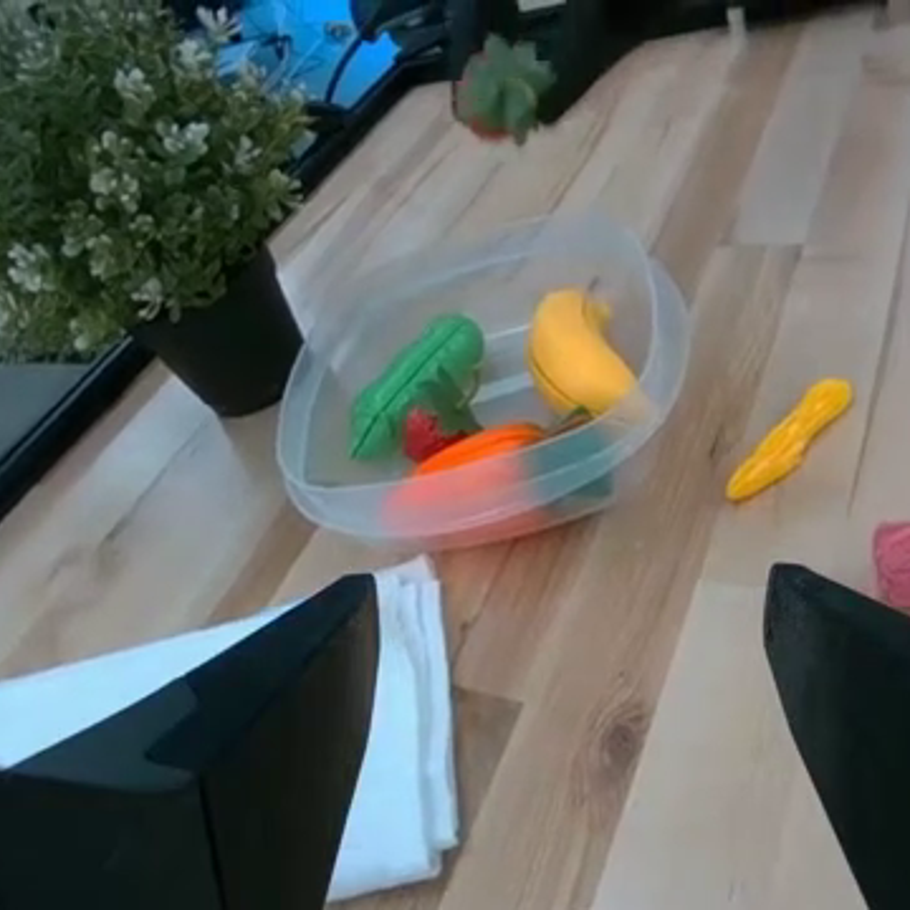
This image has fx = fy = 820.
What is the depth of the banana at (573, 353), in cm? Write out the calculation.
True size ≈ 3.6 cm
Edges: (529, 370), (605, 342)
Apparent size = sqrt((605 - 529)^2 + (370 - 342)^2) = 81 px
Distance = focal length * true size / apparent size = 820 * 3.6 / 81 = 36.4 cm
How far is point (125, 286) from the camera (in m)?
0.35
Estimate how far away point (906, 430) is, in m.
0.31
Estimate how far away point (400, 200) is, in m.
0.60
